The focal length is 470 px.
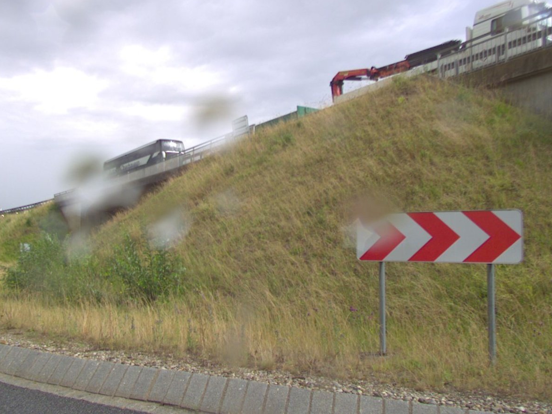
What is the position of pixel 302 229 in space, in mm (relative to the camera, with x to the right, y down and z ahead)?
(530, 470, 10077)

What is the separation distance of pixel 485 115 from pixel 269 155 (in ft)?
22.3

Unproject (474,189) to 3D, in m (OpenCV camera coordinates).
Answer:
(3.79, -0.32, 9.85)

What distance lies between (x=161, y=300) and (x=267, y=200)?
491 cm

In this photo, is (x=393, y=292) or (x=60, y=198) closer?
(x=393, y=292)

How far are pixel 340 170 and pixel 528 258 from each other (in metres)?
7.53

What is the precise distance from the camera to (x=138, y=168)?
42.1 m

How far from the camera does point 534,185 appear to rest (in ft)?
32.0

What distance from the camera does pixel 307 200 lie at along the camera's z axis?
11.3 m

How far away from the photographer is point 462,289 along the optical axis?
7.42m

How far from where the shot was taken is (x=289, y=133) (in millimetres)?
16960

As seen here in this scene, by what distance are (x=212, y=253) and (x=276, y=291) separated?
3133mm

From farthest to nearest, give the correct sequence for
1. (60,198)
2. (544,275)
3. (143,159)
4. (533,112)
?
(60,198), (143,159), (533,112), (544,275)

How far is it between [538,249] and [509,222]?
1.23ft

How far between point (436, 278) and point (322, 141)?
7.77m

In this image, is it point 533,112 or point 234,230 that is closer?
point 234,230

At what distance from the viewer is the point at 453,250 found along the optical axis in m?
4.95

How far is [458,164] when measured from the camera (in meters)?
10.7

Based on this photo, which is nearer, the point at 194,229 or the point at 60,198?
the point at 194,229

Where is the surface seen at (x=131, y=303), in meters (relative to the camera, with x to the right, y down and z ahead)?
(-2.99, 1.94, 9.27)

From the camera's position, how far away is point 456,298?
23.7 feet

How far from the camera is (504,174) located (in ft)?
33.6

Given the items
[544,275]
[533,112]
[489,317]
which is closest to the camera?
[489,317]
